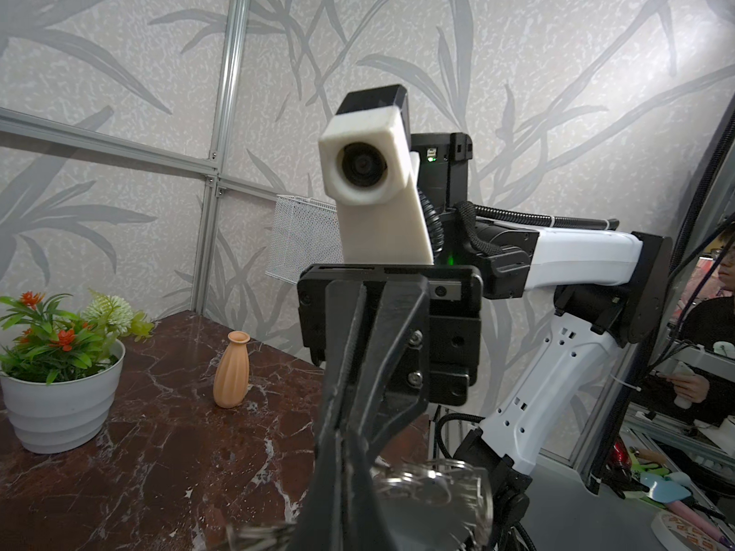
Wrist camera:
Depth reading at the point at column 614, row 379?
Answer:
~25.7 in
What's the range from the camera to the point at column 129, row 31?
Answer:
~21.2 in
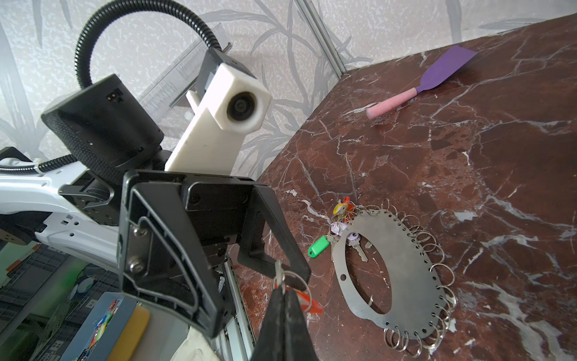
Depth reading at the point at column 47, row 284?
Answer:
~63.1 in
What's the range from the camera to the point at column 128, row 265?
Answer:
~4.5 in
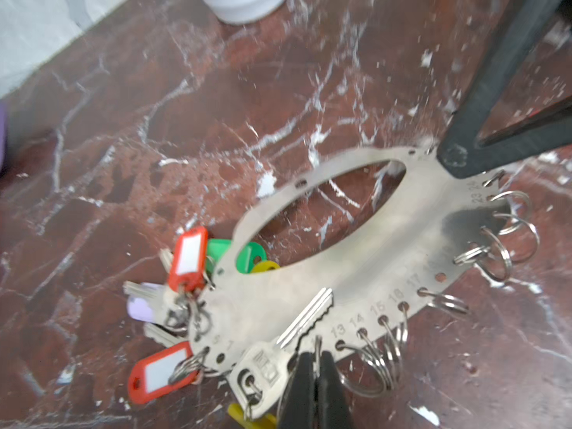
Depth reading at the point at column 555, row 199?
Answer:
~5.2 in
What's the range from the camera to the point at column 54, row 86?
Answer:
~13.5 in
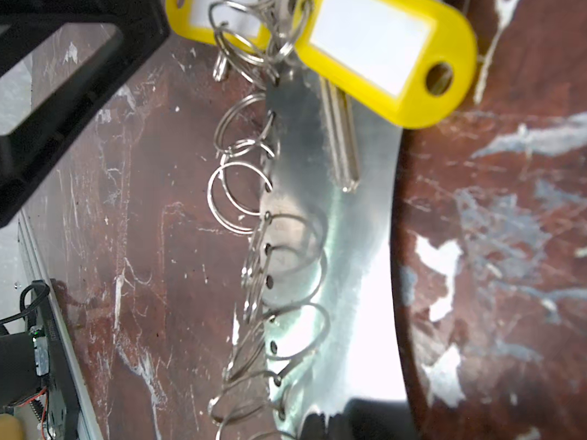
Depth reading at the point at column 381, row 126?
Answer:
~3.4 in
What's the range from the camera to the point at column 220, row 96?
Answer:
~5.7 in
